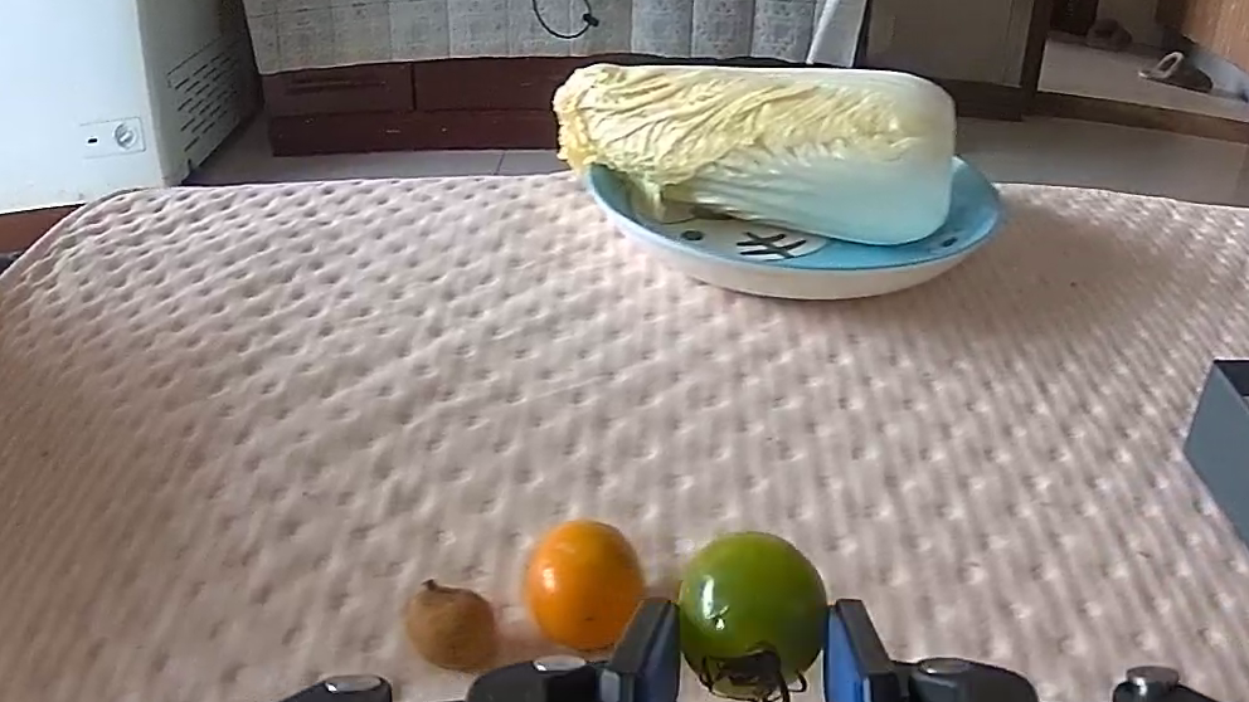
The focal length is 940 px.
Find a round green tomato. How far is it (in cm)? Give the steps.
Position in the image: (752, 610)
Edge pixels: (724, 697), (776, 538)
Size in pixels = sqrt((776 - 724)^2 + (697 - 538)^2) = 167 px
Real size ≈ 2.9 cm
Depth = focal length * real size / size in pixels = 940 * 2.9 / 167 = 16.3 cm
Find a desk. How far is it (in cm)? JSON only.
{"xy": [251, 395], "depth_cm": 33.1}
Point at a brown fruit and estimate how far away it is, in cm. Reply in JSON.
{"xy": [452, 624], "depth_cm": 23.3}
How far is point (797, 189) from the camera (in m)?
0.423
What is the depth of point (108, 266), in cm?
40.5
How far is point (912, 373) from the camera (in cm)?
37.8
